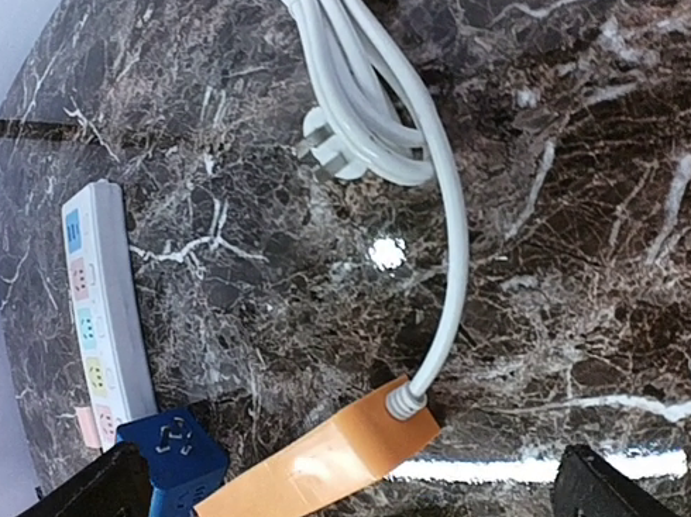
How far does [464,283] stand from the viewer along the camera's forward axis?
0.17m

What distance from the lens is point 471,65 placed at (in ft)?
0.60

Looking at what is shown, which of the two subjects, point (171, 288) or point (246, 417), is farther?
point (171, 288)

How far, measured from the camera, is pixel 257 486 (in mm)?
213

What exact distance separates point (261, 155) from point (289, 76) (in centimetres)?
4.7

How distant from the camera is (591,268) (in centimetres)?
16.3

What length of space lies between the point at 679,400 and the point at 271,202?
0.712 ft

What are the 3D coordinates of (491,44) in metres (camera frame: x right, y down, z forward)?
(0.060, -0.087, 0.178)

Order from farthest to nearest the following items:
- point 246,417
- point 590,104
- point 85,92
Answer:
point 85,92 → point 246,417 → point 590,104

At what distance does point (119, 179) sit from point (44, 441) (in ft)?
1.70

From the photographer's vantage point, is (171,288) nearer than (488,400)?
No

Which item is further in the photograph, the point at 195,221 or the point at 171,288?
the point at 171,288

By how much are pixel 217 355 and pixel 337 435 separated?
0.15 meters

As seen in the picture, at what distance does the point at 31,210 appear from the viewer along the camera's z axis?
54.6 cm

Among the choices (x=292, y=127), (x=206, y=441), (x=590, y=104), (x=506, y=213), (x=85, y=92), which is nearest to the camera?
(x=590, y=104)

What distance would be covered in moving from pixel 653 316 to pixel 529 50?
0.368 feet

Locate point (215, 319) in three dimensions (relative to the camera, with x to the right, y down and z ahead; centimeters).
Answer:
(-8.3, 3.9, 30.0)

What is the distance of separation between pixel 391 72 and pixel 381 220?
2.64 inches

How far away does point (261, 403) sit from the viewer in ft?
0.92

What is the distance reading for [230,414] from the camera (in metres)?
0.30

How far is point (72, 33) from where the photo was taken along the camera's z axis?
447 millimetres

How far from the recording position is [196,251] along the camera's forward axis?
0.31m

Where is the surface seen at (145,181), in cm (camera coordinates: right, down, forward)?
(-15.2, -5.8, 34.4)
